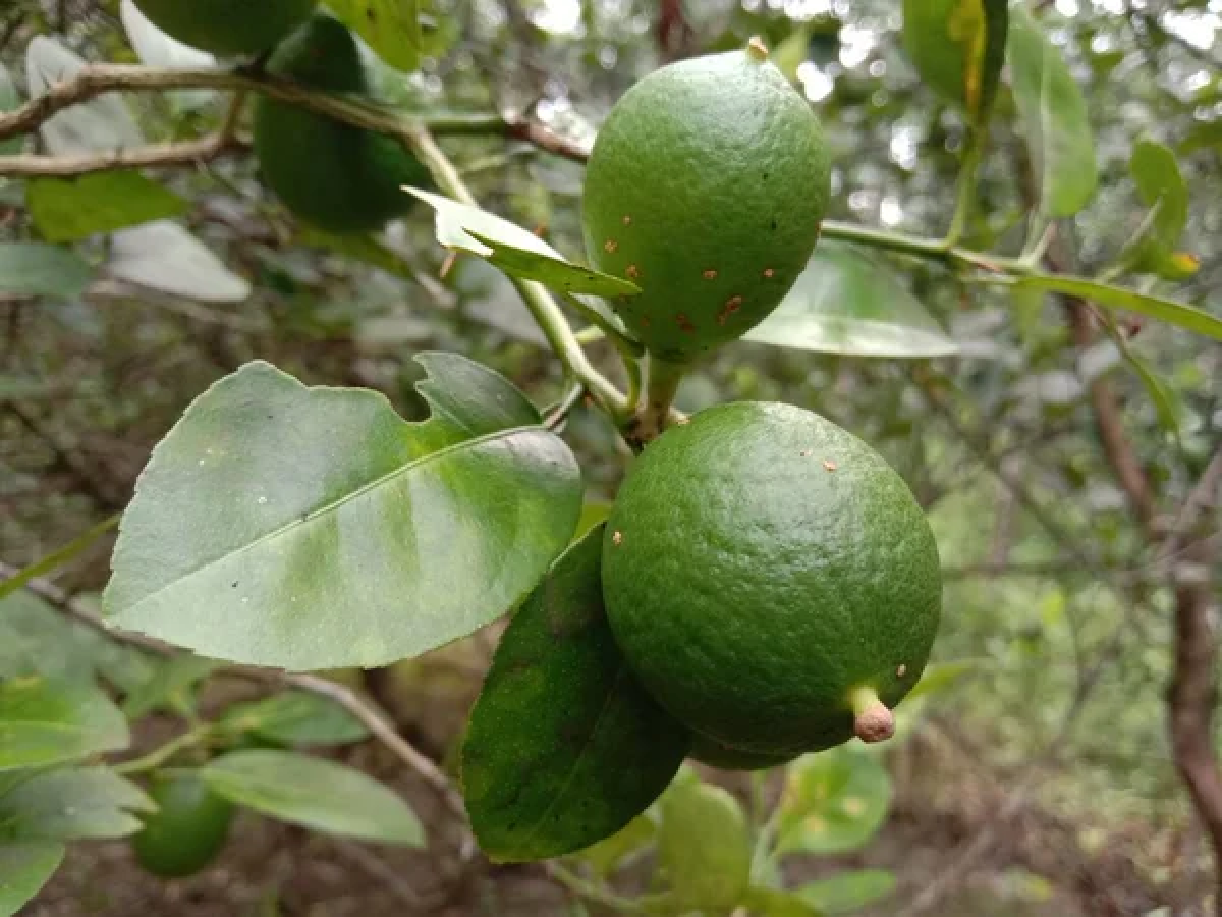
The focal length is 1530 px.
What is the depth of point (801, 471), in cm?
21.3
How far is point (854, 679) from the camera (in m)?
0.206
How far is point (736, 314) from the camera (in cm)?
23.1
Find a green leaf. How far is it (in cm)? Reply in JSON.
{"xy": [341, 518], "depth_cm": 21.4}
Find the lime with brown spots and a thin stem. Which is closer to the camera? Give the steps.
Lime with brown spots: at (770, 579), depth: about 20.7 cm
Thin stem: at (524, 286), depth: about 26.3 cm
Compare the depths: 20.7 < 26.3
Answer: lime with brown spots
